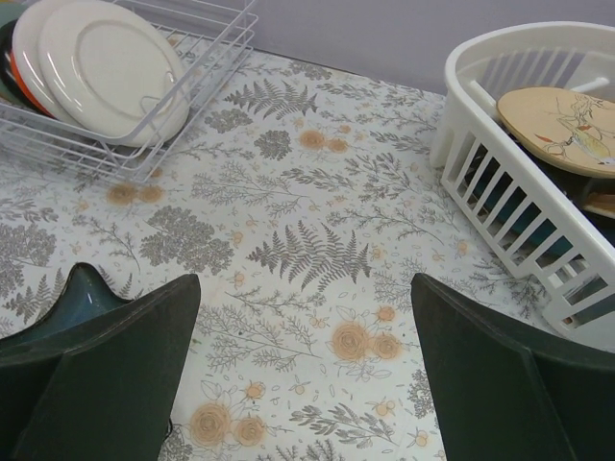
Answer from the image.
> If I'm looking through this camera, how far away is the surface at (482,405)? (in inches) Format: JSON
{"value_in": 3.5}
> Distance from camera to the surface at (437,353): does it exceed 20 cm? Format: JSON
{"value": false}
